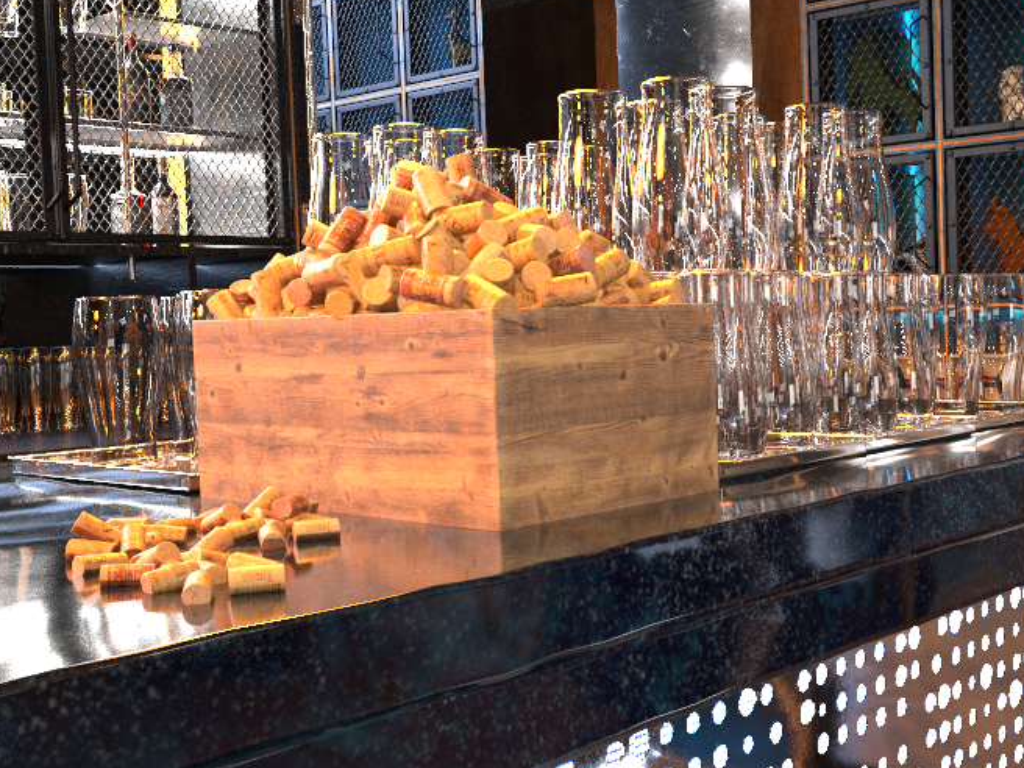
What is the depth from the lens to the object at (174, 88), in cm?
430.1
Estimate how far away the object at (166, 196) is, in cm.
428.8
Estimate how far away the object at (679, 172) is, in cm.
151.3
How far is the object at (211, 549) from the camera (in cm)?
103.6
